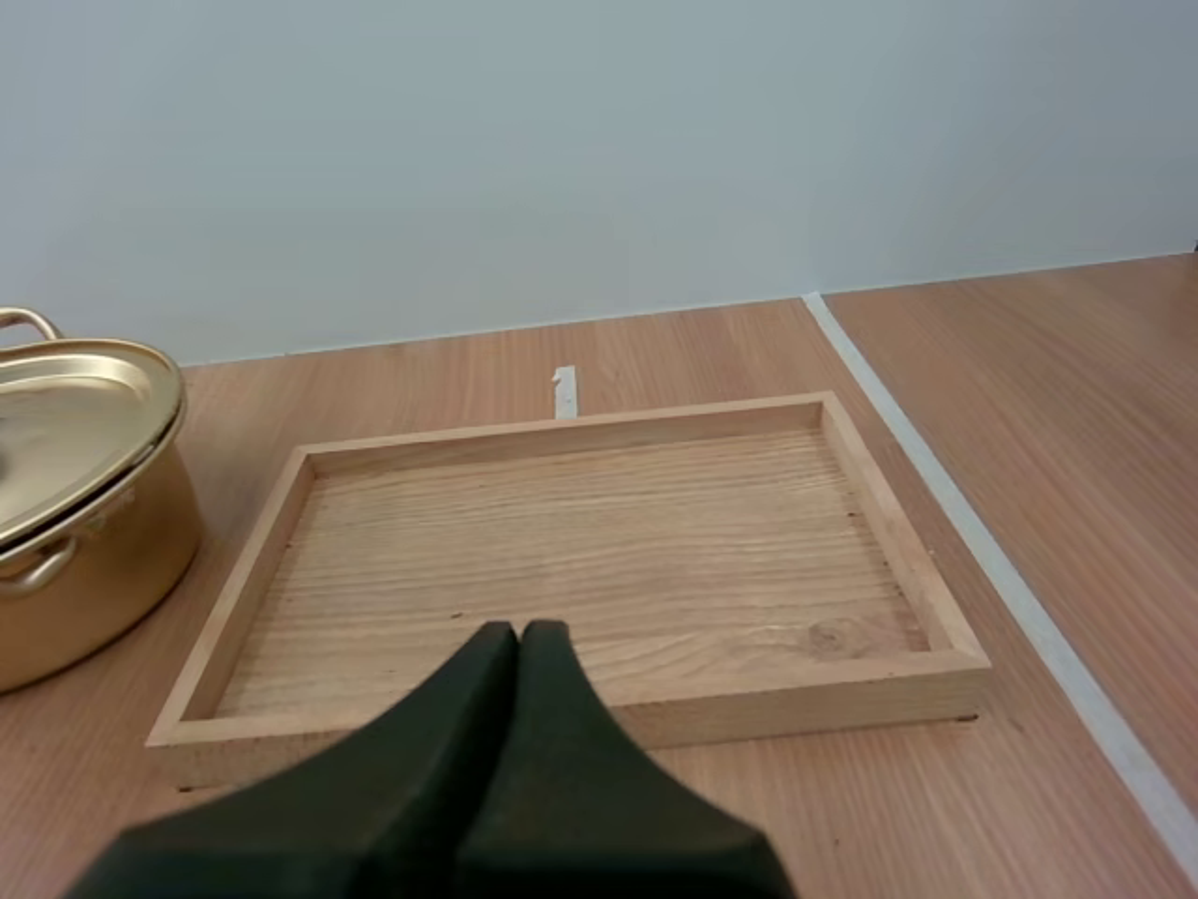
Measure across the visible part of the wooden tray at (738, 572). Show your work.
Actual size ≈ 26.1 cm
Edge pixels: (206, 624), (924, 551)
Apparent size = √((924 - 206)² + (624 - 551)²) = 722 px
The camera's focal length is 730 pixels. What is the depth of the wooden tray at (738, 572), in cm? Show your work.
Depth = focal length · actual size / apparent size = 730 · 26.1 / 722 = 26.4 cm
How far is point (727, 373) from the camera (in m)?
0.413
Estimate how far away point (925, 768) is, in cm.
21.8
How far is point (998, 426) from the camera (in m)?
0.350
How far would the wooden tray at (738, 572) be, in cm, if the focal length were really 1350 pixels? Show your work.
Depth = focal length · actual size / apparent size = 1350 · 26.1 / 722 = 48.8 cm
